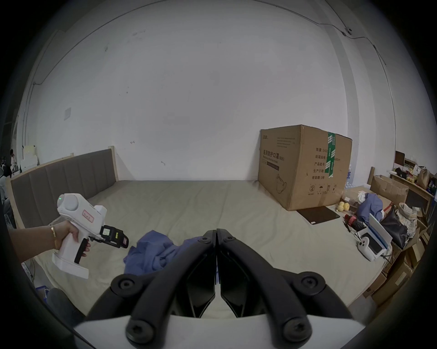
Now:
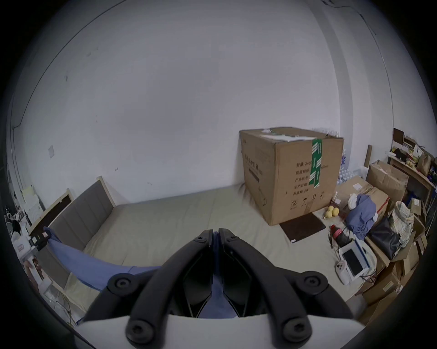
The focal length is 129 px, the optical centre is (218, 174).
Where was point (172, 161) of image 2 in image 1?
[194, 145]
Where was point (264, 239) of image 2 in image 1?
[283, 220]
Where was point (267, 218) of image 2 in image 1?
[284, 204]
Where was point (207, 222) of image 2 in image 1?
[224, 202]
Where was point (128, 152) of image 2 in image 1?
[152, 128]
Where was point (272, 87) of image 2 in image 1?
[293, 97]
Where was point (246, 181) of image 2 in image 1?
[261, 177]
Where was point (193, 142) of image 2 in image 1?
[219, 130]
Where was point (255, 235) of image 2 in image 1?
[273, 216]
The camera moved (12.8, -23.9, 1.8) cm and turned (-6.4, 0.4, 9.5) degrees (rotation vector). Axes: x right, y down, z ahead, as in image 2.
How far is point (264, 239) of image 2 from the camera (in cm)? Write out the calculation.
Same point in image 1: (283, 220)
Lens distortion: too large to triangulate
Estimated depth ≈ 62.7 cm
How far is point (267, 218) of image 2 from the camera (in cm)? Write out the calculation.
Same point in image 1: (284, 204)
Lens distortion: too large to triangulate
Estimated depth ≈ 72.7 cm
